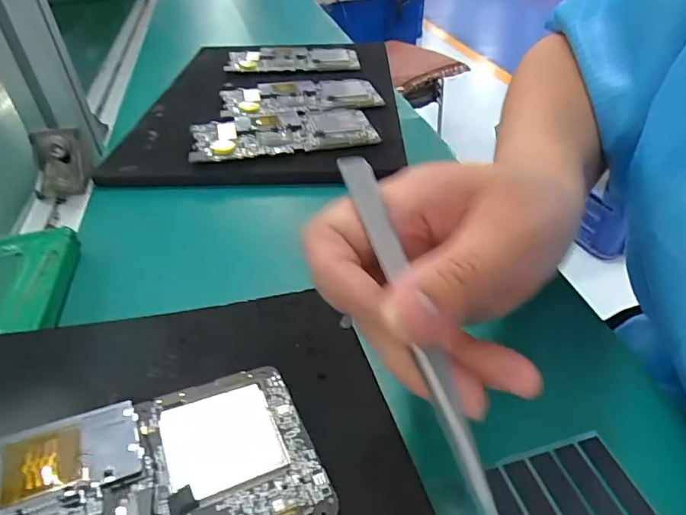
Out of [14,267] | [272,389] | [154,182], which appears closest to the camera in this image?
[272,389]

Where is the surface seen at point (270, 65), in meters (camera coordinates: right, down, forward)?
(-0.082, -0.216, 0.524)

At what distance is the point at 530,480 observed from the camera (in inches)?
7.54

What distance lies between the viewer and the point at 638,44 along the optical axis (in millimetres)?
248

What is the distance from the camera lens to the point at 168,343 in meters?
0.225

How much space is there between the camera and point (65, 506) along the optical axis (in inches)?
6.23

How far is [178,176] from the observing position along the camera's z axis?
0.357 m

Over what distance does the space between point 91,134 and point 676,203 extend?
403 mm

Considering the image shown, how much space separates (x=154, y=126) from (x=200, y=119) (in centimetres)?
4.5

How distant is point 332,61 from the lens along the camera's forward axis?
531mm

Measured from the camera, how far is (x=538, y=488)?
189mm

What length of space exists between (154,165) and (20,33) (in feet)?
0.387

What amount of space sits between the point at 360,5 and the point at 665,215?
143.4 centimetres

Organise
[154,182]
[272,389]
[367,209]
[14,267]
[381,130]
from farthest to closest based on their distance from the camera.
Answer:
[381,130] > [154,182] > [14,267] > [272,389] > [367,209]

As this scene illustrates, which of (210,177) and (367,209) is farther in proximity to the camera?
(210,177)

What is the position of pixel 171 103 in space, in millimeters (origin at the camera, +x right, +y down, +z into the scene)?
(-168, -151, 455)

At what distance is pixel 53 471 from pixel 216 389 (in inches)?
2.47

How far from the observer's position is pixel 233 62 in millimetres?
523

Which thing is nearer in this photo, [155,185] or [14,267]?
[14,267]

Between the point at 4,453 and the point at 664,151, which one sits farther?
the point at 664,151

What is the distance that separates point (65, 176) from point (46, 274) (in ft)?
0.387

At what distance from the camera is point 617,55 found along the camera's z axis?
26.6 centimetres

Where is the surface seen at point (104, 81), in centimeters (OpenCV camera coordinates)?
(-44.0, -32.3, 85.4)
